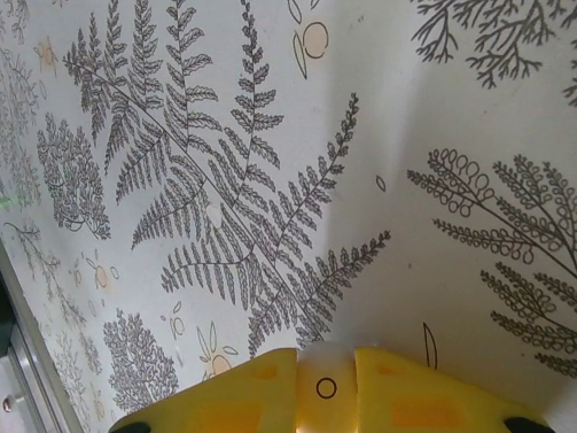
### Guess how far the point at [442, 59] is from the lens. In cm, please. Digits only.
7.5

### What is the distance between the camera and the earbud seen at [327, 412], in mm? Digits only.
90

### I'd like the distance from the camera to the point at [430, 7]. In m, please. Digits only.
0.075

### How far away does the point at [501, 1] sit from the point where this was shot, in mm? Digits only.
66

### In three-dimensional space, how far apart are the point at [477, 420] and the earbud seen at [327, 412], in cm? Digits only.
3.4

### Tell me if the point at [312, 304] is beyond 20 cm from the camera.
no

